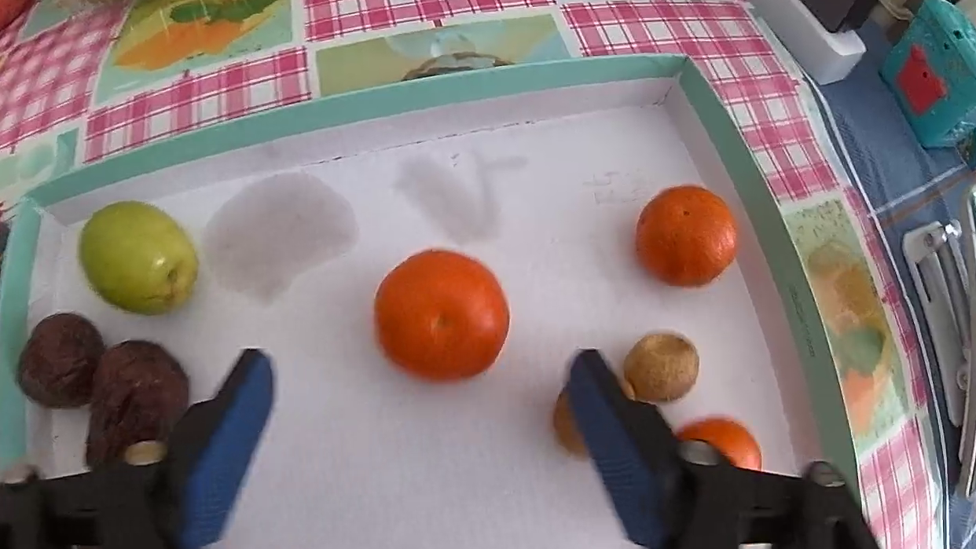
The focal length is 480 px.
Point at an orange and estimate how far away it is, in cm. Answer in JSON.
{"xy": [442, 316], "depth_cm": 12.8}
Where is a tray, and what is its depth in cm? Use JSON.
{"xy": [727, 131], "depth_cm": 15.7}
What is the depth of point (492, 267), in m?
0.165
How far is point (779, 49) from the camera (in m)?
0.202
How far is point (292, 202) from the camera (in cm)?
17.9
